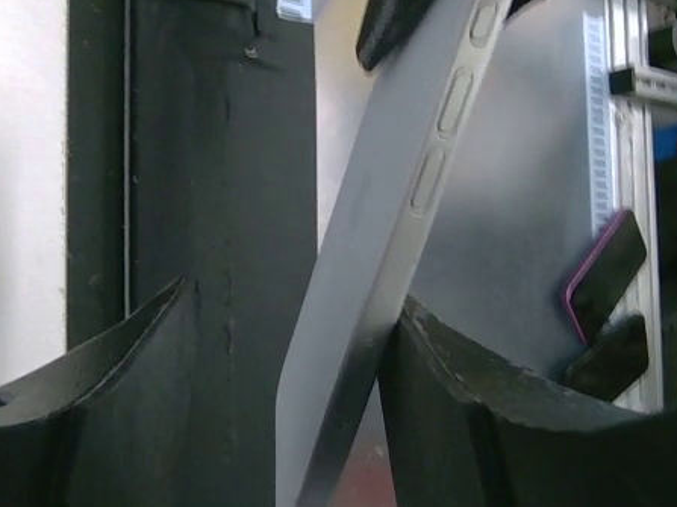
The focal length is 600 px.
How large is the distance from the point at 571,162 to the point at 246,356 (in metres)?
0.394

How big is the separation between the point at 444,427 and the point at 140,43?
12.91 inches

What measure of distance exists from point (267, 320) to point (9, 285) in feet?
0.517

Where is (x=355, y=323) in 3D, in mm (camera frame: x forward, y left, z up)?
(120, -3, -14)

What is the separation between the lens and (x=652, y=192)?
2.221ft

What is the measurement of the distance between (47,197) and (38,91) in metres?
0.059

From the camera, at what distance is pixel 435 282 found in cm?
48.8

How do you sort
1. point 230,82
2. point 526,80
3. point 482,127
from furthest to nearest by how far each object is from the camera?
1. point 526,80
2. point 482,127
3. point 230,82

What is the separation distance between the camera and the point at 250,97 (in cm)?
38.3

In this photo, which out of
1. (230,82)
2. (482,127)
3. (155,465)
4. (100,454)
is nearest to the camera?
(100,454)

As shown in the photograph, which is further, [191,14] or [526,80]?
[526,80]

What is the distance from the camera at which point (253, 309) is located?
0.386m

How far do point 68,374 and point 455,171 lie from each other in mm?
448

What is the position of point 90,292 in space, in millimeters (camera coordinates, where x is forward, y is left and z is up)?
(329, 141, -23)

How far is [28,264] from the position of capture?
309 mm

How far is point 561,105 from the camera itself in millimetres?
592

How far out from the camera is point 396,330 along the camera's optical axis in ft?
0.386

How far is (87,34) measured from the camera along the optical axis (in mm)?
327

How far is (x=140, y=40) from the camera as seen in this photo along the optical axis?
341 millimetres

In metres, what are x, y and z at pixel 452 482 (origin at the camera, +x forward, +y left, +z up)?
(0.078, -0.014, -0.029)

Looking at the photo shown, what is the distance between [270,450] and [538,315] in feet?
0.972

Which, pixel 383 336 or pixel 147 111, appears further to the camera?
pixel 147 111

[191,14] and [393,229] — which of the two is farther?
[191,14]
